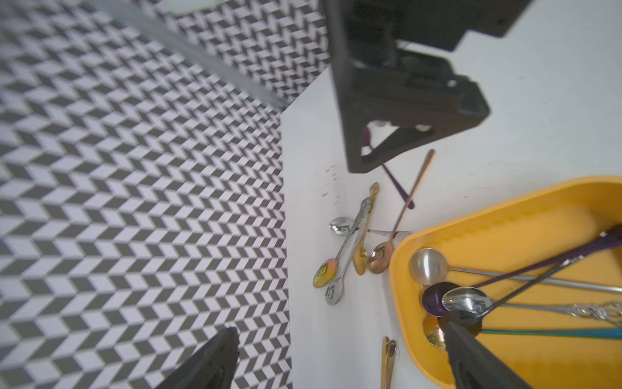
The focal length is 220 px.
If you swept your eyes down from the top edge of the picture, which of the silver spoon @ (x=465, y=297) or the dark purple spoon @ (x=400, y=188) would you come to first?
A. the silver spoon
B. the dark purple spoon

B.

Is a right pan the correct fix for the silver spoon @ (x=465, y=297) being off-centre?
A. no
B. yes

B.

